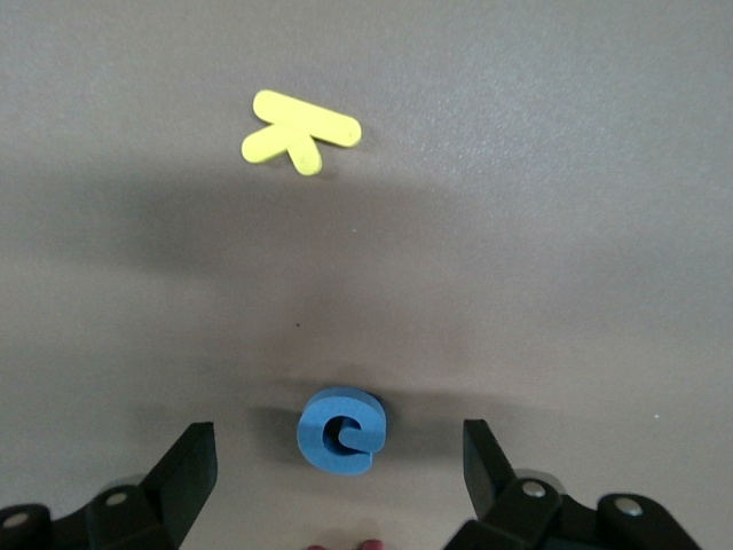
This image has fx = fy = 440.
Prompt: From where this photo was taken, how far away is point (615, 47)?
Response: 0.136 m

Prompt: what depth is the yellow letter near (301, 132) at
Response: 0.135 m

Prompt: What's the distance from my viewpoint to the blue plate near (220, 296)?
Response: not in view

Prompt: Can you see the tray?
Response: no

